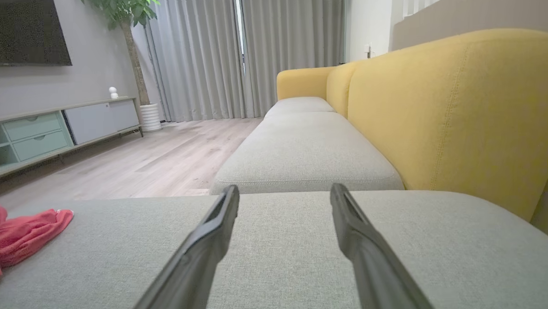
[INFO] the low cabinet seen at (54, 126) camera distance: 1917 mm.
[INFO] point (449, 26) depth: 966 mm.
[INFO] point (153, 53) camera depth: 3703 mm.
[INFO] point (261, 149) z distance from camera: 813 mm.
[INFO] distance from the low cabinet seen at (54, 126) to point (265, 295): 2506 mm.
